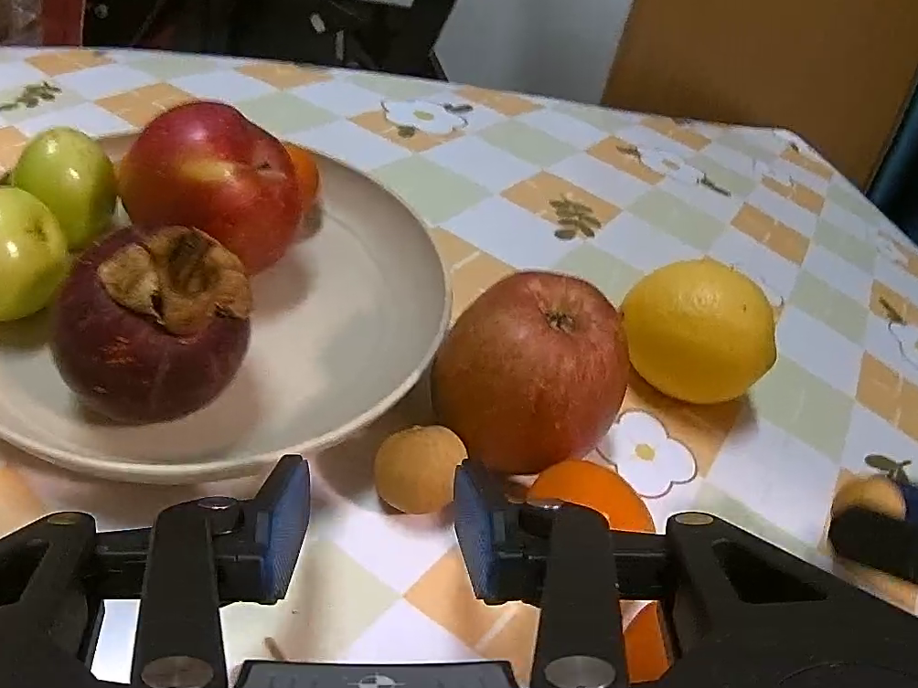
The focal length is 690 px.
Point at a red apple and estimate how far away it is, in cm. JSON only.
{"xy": [200, 164], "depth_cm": 21.6}
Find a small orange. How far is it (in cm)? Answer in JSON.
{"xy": [581, 482], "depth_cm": 17.9}
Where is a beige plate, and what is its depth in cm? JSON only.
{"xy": [353, 309], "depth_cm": 25.9}
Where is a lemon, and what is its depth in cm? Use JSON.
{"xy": [699, 322], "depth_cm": 22.7}
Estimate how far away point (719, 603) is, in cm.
6.8
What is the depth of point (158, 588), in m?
0.08
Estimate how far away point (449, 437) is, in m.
0.20
